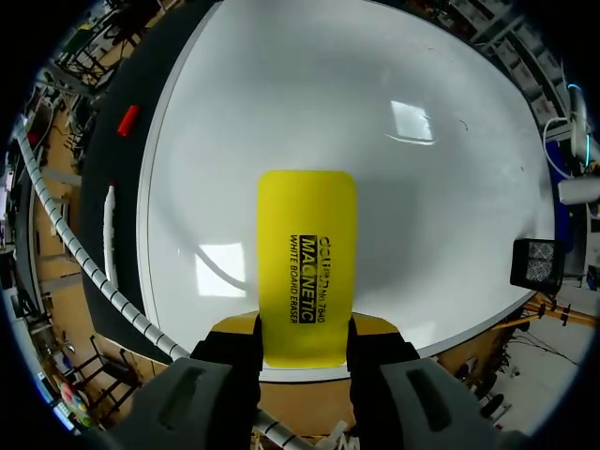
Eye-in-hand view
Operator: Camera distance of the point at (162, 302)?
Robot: 0.143 m
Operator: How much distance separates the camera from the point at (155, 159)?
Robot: 0.143 m
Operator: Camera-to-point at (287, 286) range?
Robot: 0.086 m
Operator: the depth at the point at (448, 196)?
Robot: 0.161 m
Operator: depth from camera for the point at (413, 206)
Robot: 0.158 m
